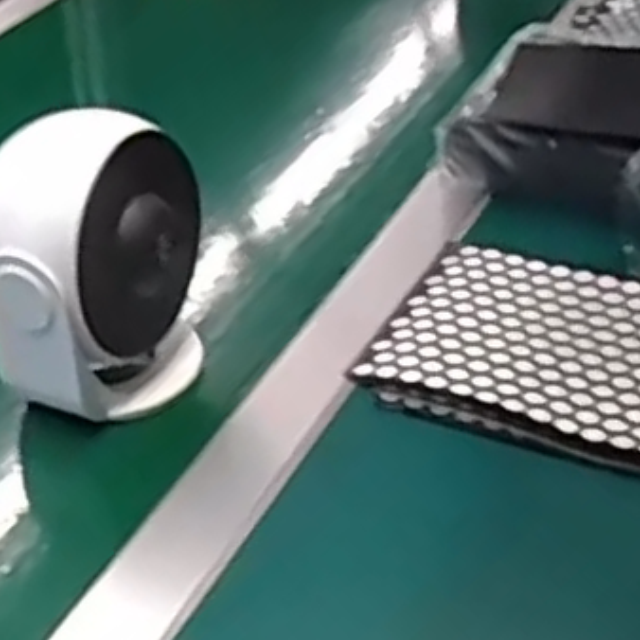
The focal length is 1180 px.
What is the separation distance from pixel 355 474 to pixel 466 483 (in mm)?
53

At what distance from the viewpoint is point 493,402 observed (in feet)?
1.820

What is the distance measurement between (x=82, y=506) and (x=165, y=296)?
0.108 m

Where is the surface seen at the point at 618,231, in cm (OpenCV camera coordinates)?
(16.2, -4.7, 68.0)

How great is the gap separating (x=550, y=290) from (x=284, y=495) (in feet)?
0.579

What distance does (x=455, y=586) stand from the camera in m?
0.554

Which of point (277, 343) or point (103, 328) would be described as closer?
point (103, 328)

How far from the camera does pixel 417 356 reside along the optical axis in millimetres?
582

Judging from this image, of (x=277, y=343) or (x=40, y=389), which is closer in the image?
(x=40, y=389)

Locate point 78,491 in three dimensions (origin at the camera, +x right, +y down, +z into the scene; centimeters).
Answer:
(-11.5, 8.2, 55.3)

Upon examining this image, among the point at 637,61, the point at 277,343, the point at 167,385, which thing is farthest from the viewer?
the point at 637,61

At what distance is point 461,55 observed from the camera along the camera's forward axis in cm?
112.3

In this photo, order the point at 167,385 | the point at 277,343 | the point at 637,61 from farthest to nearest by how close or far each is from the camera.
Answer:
1. the point at 637,61
2. the point at 277,343
3. the point at 167,385

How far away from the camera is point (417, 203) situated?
0.719 metres

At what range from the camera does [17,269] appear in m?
0.502

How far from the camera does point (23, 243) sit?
50.0cm

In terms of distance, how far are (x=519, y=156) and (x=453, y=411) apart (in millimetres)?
204

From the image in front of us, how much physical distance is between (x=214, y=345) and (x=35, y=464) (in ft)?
0.413

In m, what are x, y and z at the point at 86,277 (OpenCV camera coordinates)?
(-0.101, -0.018, 0.507)

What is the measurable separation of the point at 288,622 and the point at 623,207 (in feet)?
0.941

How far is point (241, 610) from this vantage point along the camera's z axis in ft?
1.899

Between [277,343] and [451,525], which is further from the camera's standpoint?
[277,343]

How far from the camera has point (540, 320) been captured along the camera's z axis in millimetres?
614
